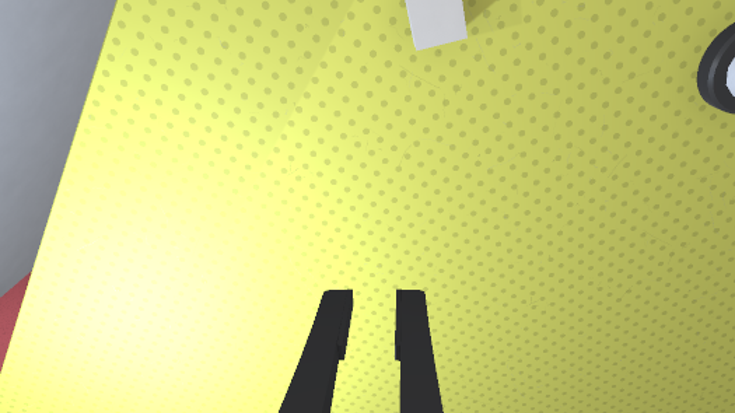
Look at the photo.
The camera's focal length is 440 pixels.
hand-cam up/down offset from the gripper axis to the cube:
up by 5.7 centimetres
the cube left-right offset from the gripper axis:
right by 3.3 centimetres
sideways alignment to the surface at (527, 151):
right by 13.9 centimetres
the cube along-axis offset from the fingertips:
29.0 centimetres
